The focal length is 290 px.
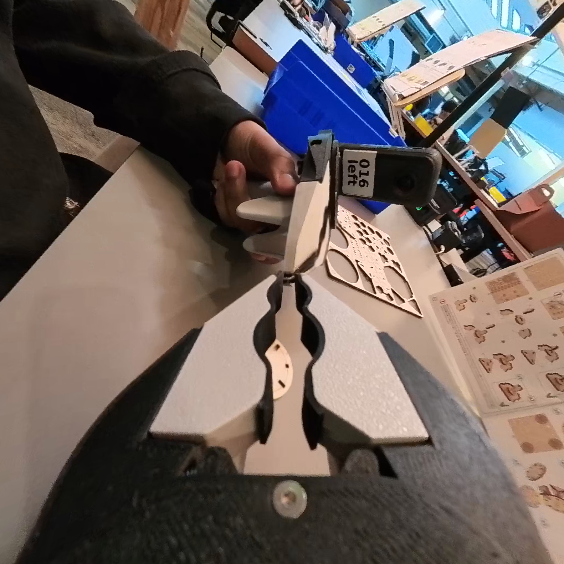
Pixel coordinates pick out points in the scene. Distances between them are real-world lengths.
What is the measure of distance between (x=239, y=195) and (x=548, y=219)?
97.68 inches

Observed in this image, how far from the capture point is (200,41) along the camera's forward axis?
2.513 m

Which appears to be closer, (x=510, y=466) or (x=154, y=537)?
(x=154, y=537)

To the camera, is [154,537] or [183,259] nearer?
[154,537]

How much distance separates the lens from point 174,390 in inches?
2.87

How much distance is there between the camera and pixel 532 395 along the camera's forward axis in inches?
12.56

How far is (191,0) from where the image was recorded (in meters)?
2.986

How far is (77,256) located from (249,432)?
163 mm

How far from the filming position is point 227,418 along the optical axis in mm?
65

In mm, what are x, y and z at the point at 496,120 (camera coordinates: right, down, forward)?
(1756, -1305, 2400)

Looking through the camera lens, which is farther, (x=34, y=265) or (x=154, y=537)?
(x=34, y=265)

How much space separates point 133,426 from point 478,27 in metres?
7.256

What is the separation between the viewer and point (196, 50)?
236.7cm

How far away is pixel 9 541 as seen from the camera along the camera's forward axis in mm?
97

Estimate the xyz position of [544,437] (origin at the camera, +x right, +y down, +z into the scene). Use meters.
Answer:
(0.288, 0.172, 0.295)

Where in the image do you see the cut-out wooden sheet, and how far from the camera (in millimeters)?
(374, 266), 413 millimeters

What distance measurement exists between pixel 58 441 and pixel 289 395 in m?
0.129

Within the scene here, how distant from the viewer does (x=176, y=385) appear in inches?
2.92
